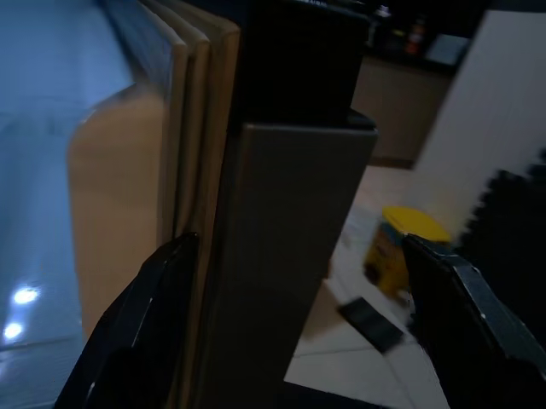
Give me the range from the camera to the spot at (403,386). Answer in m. Roughly 0.950 m.
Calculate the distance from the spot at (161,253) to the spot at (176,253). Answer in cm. Just about 0.4 cm.
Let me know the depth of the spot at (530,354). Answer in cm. I'd say 6.4 cm.
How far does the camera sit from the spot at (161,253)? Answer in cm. Its depth is about 8.5 cm.
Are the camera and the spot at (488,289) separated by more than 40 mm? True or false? True.
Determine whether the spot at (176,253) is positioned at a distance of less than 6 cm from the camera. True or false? False.
